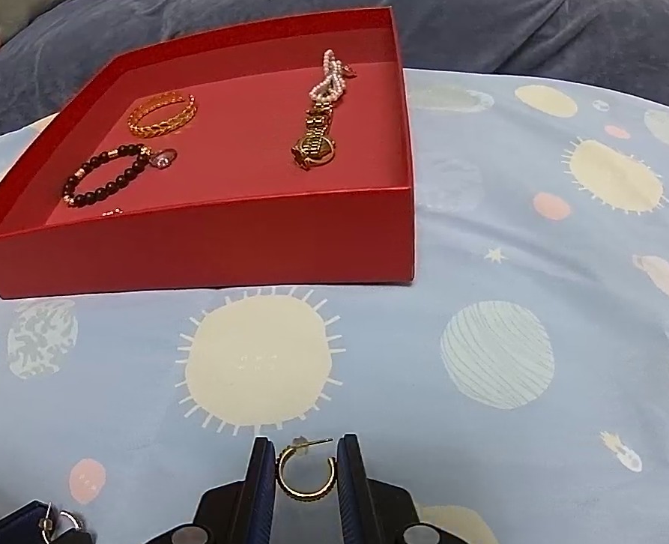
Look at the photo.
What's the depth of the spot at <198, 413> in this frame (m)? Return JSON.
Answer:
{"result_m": 0.166}
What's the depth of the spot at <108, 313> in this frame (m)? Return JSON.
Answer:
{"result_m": 0.204}
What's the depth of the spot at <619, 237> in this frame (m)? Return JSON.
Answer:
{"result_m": 0.201}
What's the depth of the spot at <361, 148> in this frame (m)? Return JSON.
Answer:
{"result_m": 0.266}
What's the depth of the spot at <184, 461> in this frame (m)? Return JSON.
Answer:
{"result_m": 0.153}
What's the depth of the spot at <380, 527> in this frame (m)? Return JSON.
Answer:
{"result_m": 0.077}
